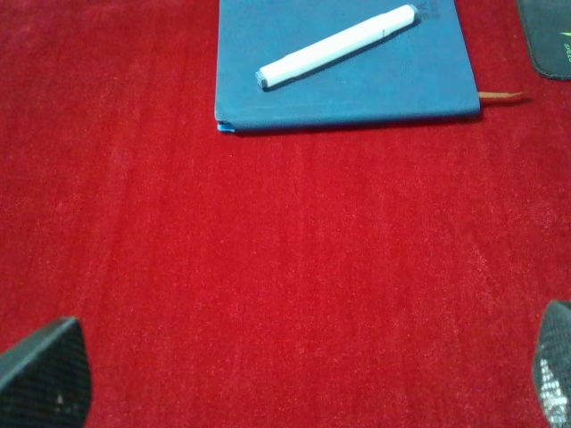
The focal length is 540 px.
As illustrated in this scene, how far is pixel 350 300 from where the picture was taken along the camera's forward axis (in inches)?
14.33

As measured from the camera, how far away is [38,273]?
0.390 m

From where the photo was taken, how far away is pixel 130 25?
1.710ft

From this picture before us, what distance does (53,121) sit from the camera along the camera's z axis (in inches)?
18.27

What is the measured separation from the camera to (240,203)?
1.344 ft

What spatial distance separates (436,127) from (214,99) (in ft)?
0.610

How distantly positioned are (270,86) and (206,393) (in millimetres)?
244

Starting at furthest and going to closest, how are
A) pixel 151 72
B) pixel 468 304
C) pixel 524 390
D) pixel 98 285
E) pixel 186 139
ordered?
pixel 151 72 > pixel 186 139 > pixel 98 285 > pixel 468 304 > pixel 524 390

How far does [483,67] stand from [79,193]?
346mm

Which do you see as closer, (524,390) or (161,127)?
(524,390)

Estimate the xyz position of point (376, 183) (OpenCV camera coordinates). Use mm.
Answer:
(70, -21, 411)

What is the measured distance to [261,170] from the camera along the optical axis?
1.390 ft

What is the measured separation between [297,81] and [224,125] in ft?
0.232

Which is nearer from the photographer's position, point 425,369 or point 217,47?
point 425,369

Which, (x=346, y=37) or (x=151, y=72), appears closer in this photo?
(x=346, y=37)

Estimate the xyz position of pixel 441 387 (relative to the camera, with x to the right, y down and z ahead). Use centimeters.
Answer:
(9.5, 10.7, 33.2)

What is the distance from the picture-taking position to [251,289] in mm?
373

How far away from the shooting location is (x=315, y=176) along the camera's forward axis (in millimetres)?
418

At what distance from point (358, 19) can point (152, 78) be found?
18.9 cm

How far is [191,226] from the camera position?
402 mm

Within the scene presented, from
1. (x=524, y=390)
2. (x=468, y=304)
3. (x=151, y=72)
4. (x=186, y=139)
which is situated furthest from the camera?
(x=151, y=72)

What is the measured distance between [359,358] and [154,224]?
0.177m

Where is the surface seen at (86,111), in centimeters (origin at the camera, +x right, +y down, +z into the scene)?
(-17.0, -8.5, 46.8)
